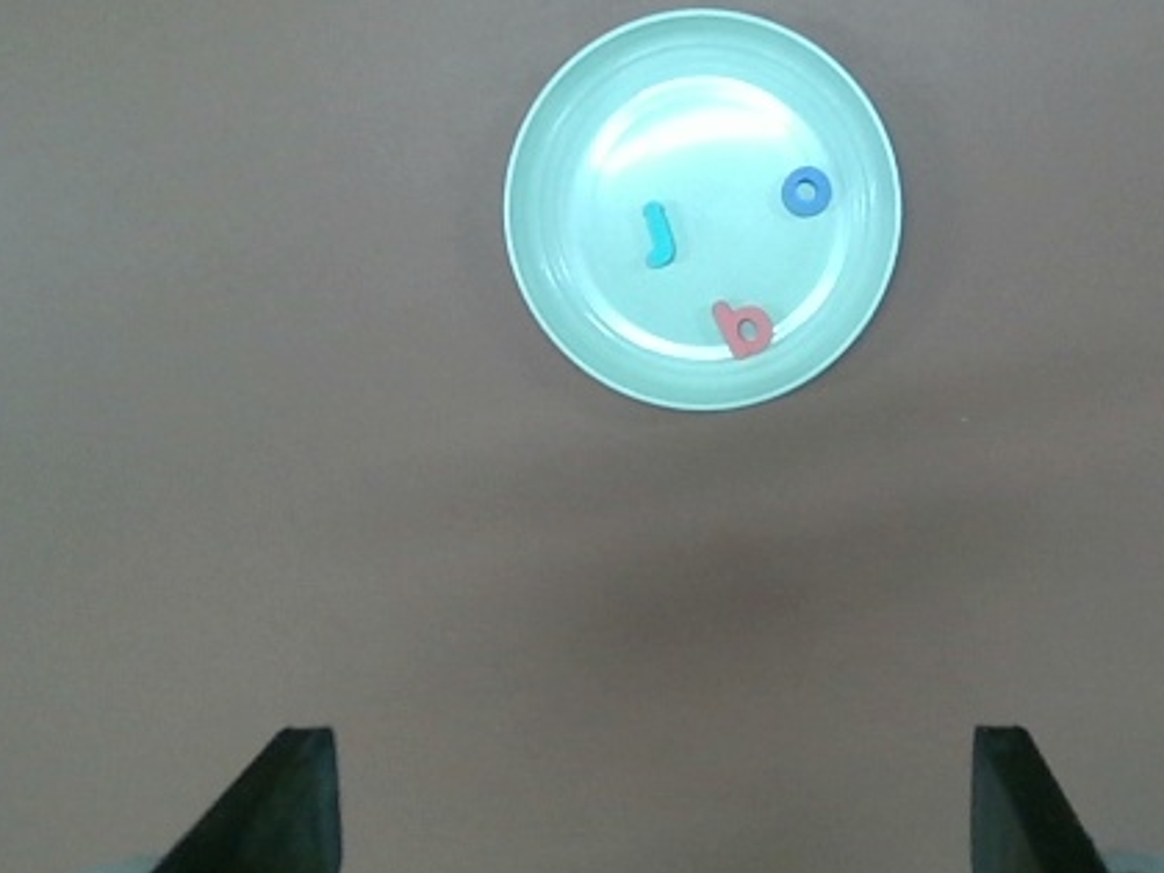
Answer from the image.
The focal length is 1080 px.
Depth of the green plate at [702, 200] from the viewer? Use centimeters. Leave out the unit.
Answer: 55.1
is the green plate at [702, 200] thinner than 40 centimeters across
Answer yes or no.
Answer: Yes.
